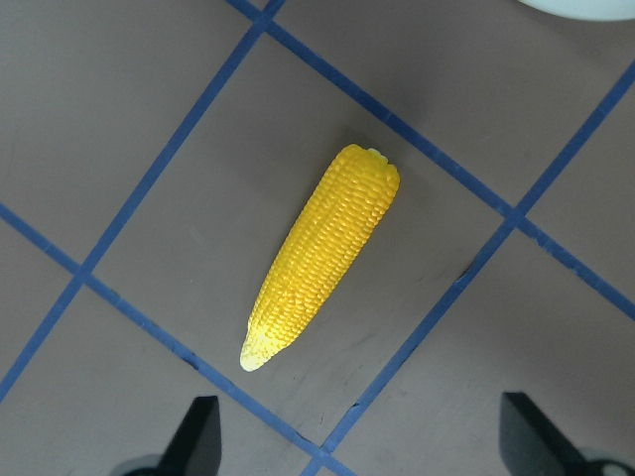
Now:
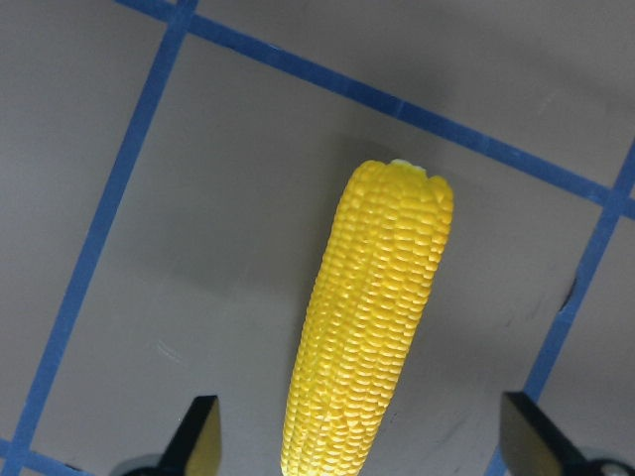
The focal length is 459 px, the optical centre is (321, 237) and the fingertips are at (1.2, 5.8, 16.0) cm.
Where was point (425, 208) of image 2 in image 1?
[376, 181]
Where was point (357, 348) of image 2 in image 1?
[313, 255]
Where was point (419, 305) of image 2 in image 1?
[358, 242]
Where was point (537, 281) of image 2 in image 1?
[447, 256]
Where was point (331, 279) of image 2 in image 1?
[310, 210]
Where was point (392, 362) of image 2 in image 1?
[332, 271]
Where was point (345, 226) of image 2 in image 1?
[327, 180]
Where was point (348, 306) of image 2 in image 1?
[315, 229]
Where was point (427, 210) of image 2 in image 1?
[377, 183]
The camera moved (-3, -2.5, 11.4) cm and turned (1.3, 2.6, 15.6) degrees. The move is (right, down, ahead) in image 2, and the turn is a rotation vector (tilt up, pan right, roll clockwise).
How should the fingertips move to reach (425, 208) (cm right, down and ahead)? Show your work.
Same point in image 1: (376, 181)
Lens distortion: small
With the camera's turn undone = (376, 181) rotated by (-1.3, -2.6, -15.6) degrees = (340, 182)
Shift in x = 340 − 425 = -85 px
Pixels from centre = 340 − 321 = 19 px
Depth = (focal length × move right − pixels from centre × move ahead) / shift = (459 × (-3) − 19 × 11.4) / (-85) = (-1377 − 216.6) / (-85) = -1593.6 / (-85) = 18.7 cm
Right of the camera = (x − centre x) × depth / focal length = (425 − 321) × 18.7 / 459 = 4.2 cm
Down from the camera = (y − centre y) × depth / focal length = (208 − 237) × 18.7 / 459 = -1.2 cm
From the fingertips = (right, down, depth) − fingertips = (4.2, -1.2, 18.7) − (1.2, 5.8, 16.0) = (3.0, -7.0, 2.7) cm
Would closing now pinch that exact spot? no
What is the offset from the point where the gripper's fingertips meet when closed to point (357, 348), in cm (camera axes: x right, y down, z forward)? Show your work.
Same point in image 1: (313, 255)
Lens distortion: small
With the camera's turn undone = (313, 255) rotated by (-1.3, -2.6, -15.6) degrees = (299, 270)
Shift in y = 270 − 348 = -78 px
Pixels from centre = 270 − 237 = 33 px
Depth = (focal length × move down − pixels from centre × move ahead) / shift = (459 × (-2.5) − 33 × 11.4) / (-78) = (-1147.5 − 376.2) / (-78) = -1523.7 / (-78) = 19.5 cm
Right of the camera = (x − centre x) × depth / focal length = (357 − 321) × 19.5 / 459 = 1.5 cm
Down from the camera = (y − centre y) × depth / focal length = (348 − 237) × 19.5 / 459 = 4.7 cm
From the fingertips = (right, down, depth) − fingertips = (1.5, 4.7, 19.5) − (1.2, 5.8, 16.0) = (0.3, -1.1, 3.5) cm
Would closing now pinch that exact spot? no
